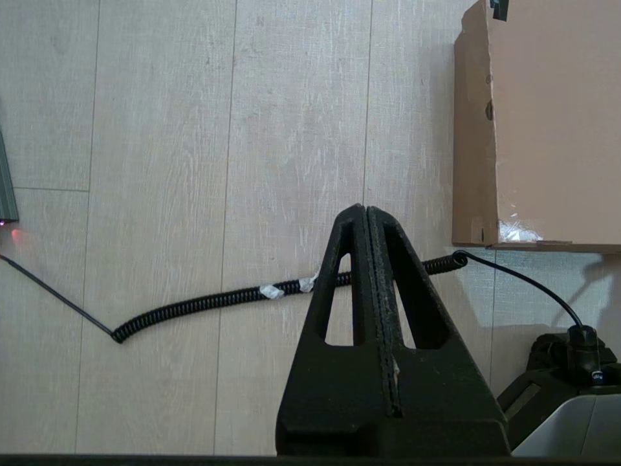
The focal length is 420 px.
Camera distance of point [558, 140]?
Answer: Somewhere near 18.9 inches.
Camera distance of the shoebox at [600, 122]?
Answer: Somewhere near 18.9 inches.
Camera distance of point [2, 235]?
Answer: Somewhere near 26.0 inches.
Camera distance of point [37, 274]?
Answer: Somewhere near 25.9 inches.
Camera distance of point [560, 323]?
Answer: Somewhere near 23.8 inches.
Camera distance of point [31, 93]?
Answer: Somewhere near 26.0 inches.
